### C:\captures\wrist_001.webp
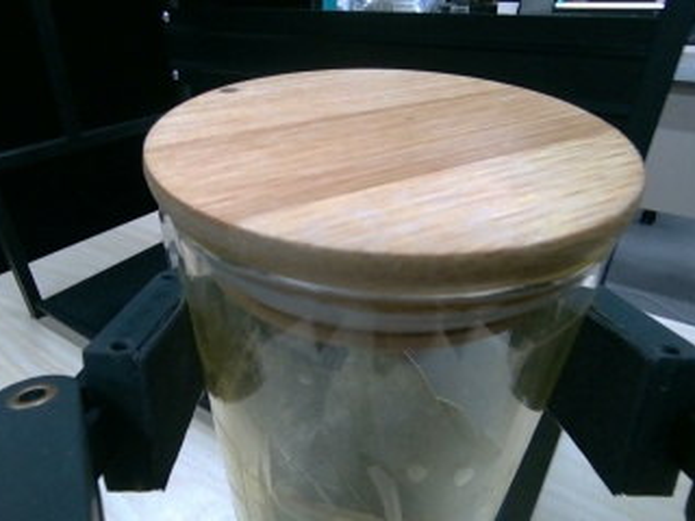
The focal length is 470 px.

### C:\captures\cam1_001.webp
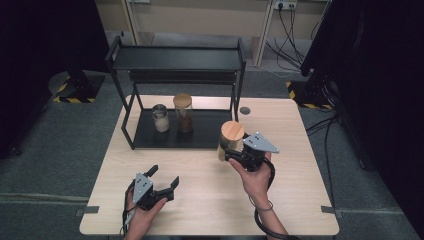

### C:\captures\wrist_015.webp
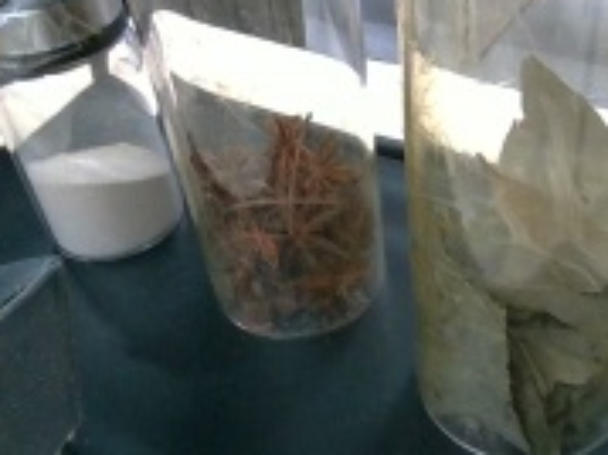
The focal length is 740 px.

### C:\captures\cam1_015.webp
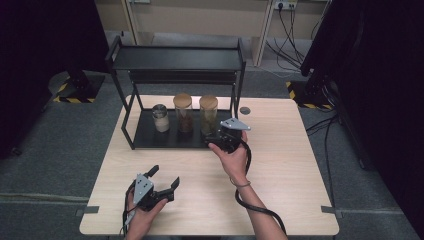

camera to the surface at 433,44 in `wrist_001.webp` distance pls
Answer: 31.7 centimeters
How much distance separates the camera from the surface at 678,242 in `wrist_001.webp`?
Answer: 198.3 centimeters
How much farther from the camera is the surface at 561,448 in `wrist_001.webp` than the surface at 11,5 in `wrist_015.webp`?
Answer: 4.5 centimeters
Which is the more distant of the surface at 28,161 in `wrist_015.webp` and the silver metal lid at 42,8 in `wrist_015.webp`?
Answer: the surface at 28,161 in `wrist_015.webp`
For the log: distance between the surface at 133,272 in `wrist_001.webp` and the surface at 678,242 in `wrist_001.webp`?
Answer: 219.3 centimeters
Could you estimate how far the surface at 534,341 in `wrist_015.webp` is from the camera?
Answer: 18.1 centimeters
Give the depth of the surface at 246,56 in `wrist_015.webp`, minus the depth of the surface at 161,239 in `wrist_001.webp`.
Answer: -31.6 centimeters
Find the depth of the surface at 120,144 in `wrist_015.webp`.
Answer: 27.9 centimeters
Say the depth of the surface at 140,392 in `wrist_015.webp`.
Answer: 25.2 centimeters
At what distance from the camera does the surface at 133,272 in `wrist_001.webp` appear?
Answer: 43.2 centimeters
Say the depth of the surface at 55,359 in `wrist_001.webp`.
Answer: 34.0 centimeters
